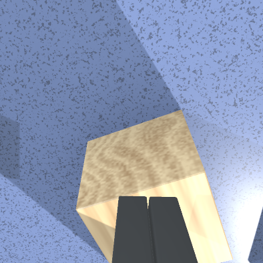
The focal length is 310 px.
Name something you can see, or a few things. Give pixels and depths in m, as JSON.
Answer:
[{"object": "block", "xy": [150, 172], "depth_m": 0.140}]

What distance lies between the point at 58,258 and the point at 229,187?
138 millimetres

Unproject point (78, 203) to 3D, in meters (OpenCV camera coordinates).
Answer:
(-0.024, 0.032, 0.140)

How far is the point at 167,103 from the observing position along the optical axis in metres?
0.18

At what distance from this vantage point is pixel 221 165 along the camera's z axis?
198 mm

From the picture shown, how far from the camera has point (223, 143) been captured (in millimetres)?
191

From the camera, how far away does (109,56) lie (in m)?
0.16

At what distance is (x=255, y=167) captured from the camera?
0.20 metres

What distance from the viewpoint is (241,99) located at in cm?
17.6

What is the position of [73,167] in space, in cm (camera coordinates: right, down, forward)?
(-3.7, 2.3, 19.6)

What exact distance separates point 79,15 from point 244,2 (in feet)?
0.26

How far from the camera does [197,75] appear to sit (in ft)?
0.55

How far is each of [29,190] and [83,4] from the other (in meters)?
0.12

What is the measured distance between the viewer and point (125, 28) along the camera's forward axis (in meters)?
0.15
